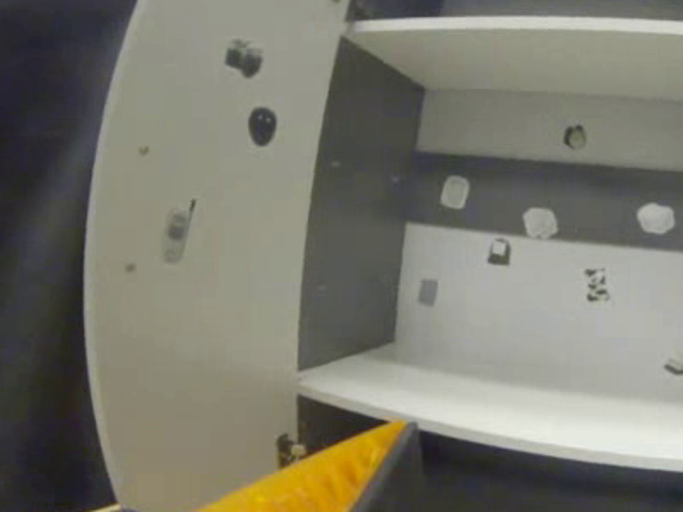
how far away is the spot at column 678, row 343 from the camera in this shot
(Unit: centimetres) ~65.9 centimetres
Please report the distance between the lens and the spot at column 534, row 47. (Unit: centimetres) ~53.7 centimetres
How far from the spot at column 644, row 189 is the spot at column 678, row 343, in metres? ~0.262 metres
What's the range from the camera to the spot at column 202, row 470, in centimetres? ~48.5 centimetres
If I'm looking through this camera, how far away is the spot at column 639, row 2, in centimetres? ~62.2 centimetres
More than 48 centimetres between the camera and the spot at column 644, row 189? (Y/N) Y
